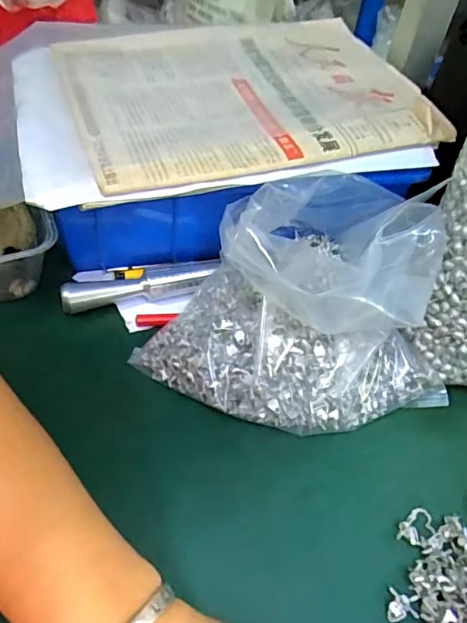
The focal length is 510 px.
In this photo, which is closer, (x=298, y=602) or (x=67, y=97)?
(x=298, y=602)

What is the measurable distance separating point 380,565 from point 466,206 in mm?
219

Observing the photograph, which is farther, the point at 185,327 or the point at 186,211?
the point at 186,211

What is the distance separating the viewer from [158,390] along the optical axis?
0.35 m

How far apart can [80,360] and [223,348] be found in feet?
0.33

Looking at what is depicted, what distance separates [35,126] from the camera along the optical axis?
36.2cm

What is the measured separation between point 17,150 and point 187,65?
154mm

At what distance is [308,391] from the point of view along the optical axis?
335 millimetres

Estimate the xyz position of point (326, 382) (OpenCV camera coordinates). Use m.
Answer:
(0.060, 0.046, 0.333)

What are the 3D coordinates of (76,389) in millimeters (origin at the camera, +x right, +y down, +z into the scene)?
(-106, 52, 348)

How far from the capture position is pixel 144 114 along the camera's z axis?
14.61 inches

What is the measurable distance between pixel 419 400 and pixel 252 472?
12.9 centimetres

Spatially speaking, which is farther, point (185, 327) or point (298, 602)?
point (185, 327)

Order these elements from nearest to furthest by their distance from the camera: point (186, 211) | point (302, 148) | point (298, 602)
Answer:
point (298, 602) < point (302, 148) < point (186, 211)

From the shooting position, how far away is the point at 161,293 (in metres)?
0.38

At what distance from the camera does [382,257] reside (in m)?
0.32

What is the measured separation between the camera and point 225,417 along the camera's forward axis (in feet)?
1.10

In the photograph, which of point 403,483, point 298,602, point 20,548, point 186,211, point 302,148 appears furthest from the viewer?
point 186,211

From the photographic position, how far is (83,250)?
39.6cm

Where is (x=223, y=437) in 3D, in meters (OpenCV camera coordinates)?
(-0.007, 0.079, 0.325)

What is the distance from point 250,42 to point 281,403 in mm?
313

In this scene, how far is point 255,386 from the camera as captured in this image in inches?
13.11
